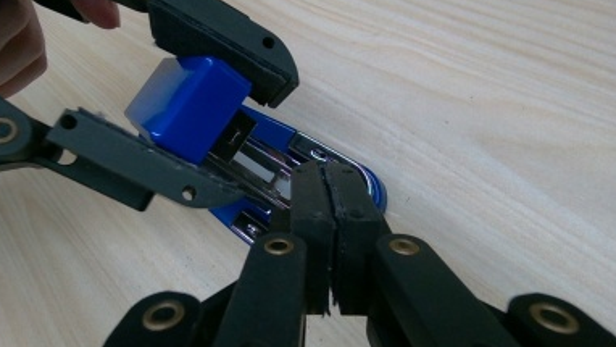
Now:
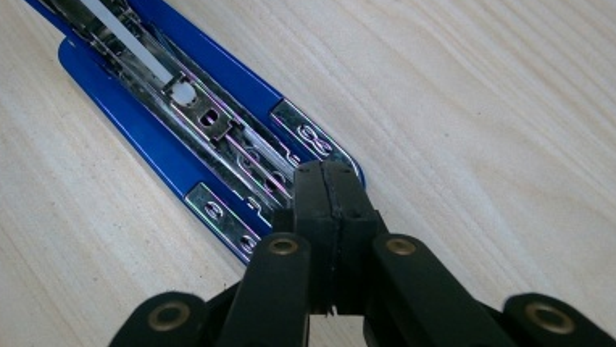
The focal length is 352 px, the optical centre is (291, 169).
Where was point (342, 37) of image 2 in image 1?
[338, 74]
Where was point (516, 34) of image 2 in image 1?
[486, 28]
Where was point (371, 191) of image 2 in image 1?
[390, 183]
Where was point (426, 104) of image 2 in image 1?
[421, 102]
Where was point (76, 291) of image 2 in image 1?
hidden
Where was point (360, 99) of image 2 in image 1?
[363, 114]
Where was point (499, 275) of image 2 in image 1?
[537, 232]
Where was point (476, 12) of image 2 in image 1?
[444, 23]
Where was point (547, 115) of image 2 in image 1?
[537, 81]
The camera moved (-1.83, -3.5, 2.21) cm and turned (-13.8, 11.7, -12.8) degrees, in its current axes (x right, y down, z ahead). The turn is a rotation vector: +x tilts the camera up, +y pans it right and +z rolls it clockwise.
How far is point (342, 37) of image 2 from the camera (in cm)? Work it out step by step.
Same point in image 1: (338, 74)
Lens distortion: small
Without the rotation = (338, 74) rotated by (13.8, -11.7, 12.8) degrees = (299, -17)
Parallax in y = -17 - 37 = -54 px
Pixels from centre = -17 - 169 = -186 px
Depth = (focal length * move down - pixels from centre * move ahead) / parallax = (352 * (-3.5) - (-186) * 2.21) / (-54) = (-1232 - (-411.06)) / (-54) = -820.94 / (-54) = 15.2 cm
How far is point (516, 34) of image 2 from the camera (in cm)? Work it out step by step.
Same point in image 1: (486, 28)
Lens distortion: small
Without the rotation = (486, 28) rotated by (13.8, -11.7, 12.8) degrees = (452, -19)
Parallax in x = 452 - 516 = -64 px
Pixels from centre = 452 - 291 = 161 px
Depth = (focal length * move right - pixels from centre * move ahead) / parallax = (352 * (-1.83) - 161 * 2.21) / (-64) = (-644.16 - 355.81) / (-64) = -999.97 / (-64) = 15.6 cm
